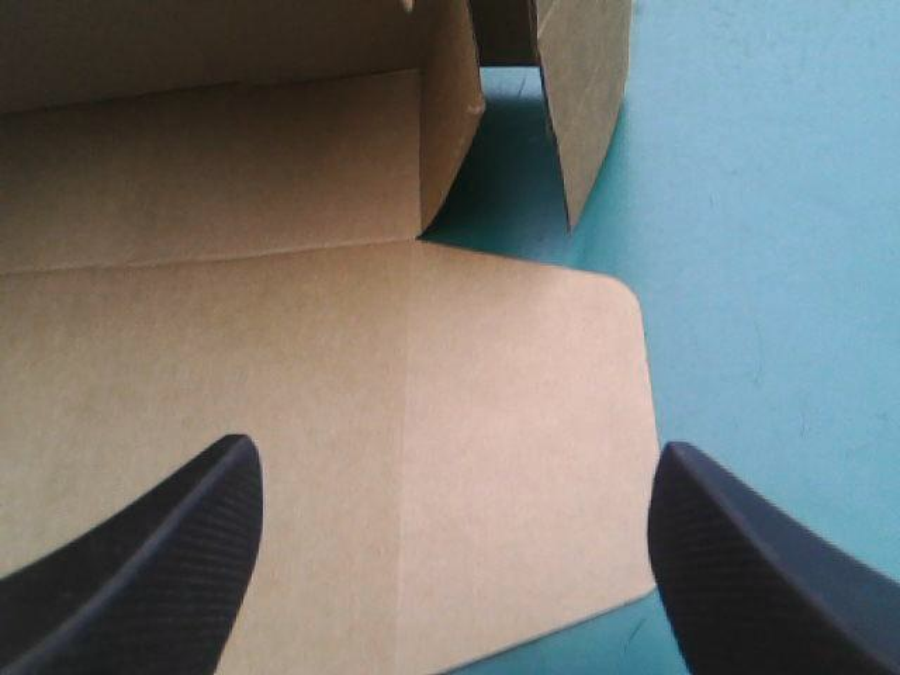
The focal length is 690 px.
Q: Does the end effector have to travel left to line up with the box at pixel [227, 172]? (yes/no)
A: Yes.
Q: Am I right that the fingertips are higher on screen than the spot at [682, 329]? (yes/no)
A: No.
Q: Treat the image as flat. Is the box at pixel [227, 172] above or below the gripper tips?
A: Above.
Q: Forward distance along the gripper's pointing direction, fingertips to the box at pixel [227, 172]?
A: Approx. 0.254 m.
